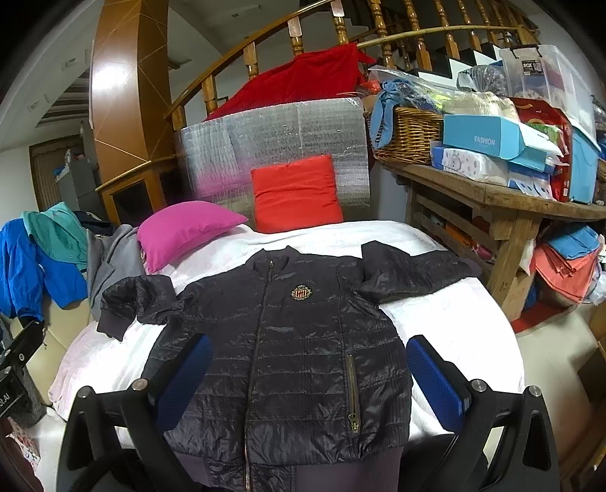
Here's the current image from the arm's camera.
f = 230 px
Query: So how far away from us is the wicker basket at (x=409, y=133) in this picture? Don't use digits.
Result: twenty-seven inches
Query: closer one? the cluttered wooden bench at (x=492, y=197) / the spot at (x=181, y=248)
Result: the cluttered wooden bench at (x=492, y=197)
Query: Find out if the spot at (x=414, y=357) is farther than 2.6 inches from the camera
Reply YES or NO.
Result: YES
